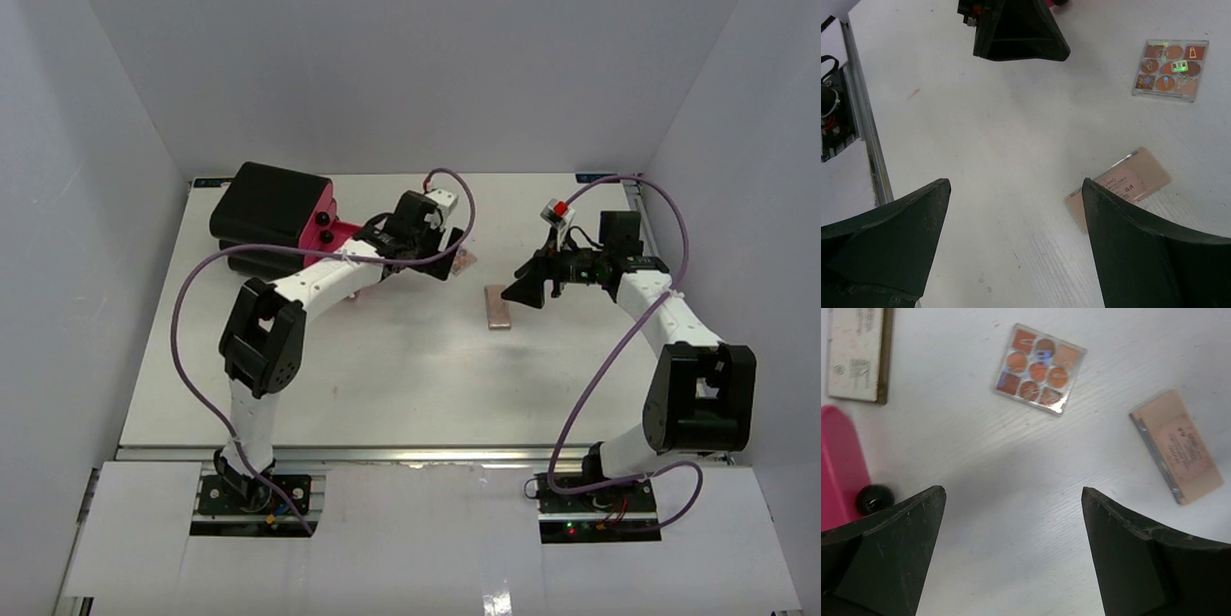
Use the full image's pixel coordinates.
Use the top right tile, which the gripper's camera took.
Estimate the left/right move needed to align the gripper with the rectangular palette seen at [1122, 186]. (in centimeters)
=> 11 centimeters to the right.
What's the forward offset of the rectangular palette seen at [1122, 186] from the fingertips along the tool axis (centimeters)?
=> Around 7 centimeters.
